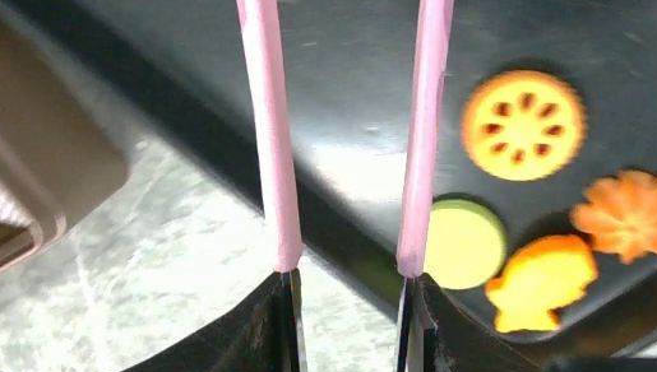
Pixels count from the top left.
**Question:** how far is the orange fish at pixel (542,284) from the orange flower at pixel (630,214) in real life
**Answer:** 1.8 inches

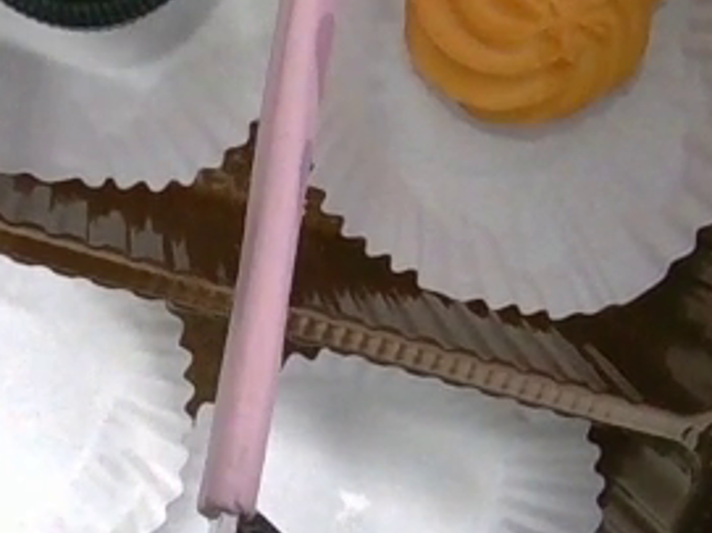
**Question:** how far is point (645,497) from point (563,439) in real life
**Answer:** 0.7 inches

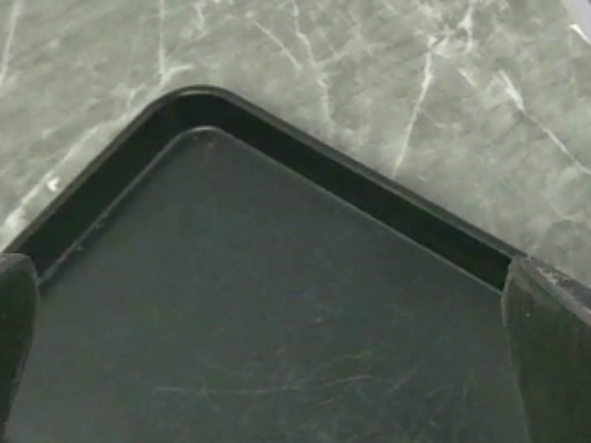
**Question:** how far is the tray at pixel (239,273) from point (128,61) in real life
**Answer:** 7.3 inches

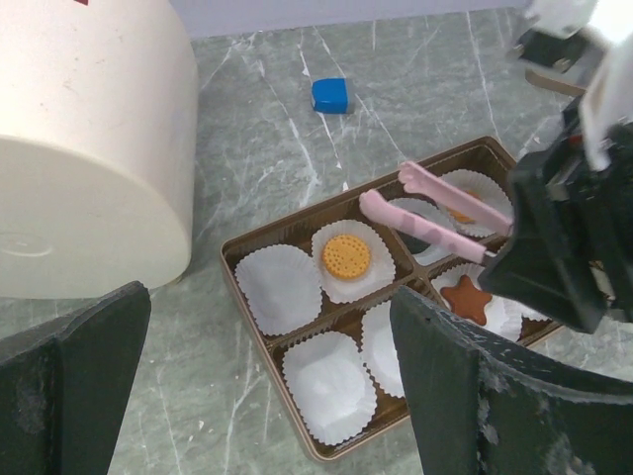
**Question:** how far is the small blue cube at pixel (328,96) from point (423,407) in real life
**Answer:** 18.2 inches

